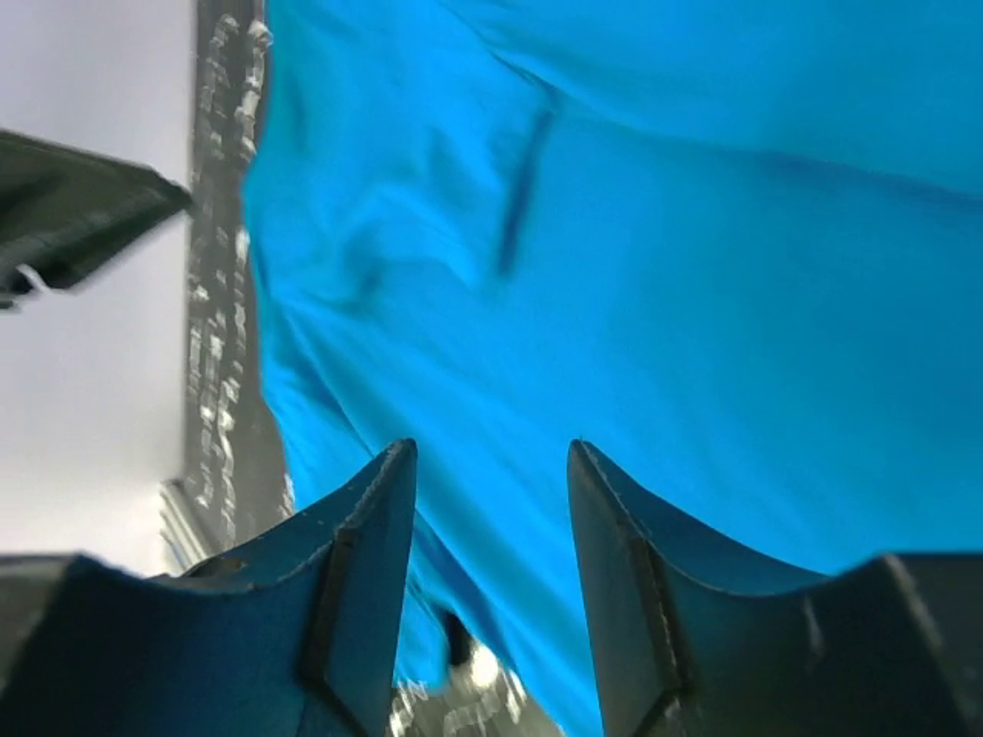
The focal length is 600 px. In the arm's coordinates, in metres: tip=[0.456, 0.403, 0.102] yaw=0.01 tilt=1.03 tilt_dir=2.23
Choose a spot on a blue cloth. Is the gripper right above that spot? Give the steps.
Blue cloth: pixel (667, 231)
Going straight down, the gripper lands at: (662, 411)
Offset right in the image ≈ 0.003 m
Offset up in the image ≈ 0.060 m
Image right, in the arm's axes = (cos(yaw), sin(yaw)) = (cos(0.01), sin(0.01)) = (1.000, 0.010)
Image up, in the arm's axes = (-sin(yaw), cos(yaw)) = (-0.010, 1.000)
Move = offset right × image right + offset up × image up = 0.003 × (1.000, 0.010) + 0.060 × (-0.010, 1.000) = (0.002, 0.060) m
Target = tip + move = (0.456, 0.403) + (0.002, 0.060) = (0.458, 0.463) m
Distance to move = √(0.002² + 0.060²) = 0.060 m
Lined up (within 0.02 m)? 0.060 ≥ 0.02, so no
